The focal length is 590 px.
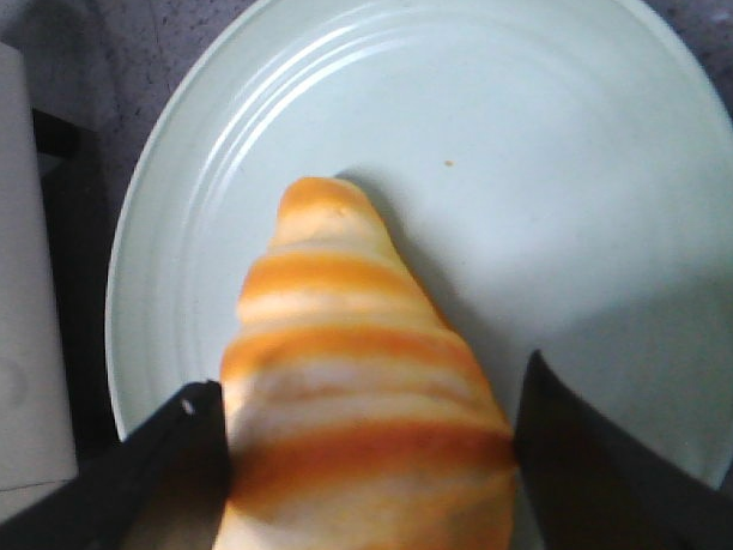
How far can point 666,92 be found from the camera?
0.434ft

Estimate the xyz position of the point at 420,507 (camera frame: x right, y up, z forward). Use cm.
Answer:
(1.0, -4.3, 11.2)

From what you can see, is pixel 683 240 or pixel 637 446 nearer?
pixel 637 446

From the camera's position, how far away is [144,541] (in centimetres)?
7.9

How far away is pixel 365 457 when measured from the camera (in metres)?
0.114

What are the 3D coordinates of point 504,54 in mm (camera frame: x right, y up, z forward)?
(39, 62, 166)

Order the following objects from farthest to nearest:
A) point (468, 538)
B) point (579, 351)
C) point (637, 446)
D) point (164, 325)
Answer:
point (164, 325), point (579, 351), point (468, 538), point (637, 446)

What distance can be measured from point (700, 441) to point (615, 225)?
0.053 metres

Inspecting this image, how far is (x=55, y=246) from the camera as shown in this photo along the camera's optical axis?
0.284m

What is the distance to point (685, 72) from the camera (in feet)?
0.420

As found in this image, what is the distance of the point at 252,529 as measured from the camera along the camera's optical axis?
0.387 ft

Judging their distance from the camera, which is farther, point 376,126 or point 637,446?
point 376,126

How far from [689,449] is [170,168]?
0.606 feet

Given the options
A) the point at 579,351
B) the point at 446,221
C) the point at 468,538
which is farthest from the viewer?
the point at 446,221

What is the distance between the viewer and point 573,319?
0.505 ft

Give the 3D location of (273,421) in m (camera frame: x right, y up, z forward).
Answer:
(-0.019, -0.030, 0.122)

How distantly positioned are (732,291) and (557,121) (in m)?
0.063

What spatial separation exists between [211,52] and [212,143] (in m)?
0.032

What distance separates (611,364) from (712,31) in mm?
90

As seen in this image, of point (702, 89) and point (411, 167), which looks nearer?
point (702, 89)

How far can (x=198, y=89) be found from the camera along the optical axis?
0.696 ft

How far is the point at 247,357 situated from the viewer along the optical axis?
13.8 cm

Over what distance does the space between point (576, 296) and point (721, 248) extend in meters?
0.038
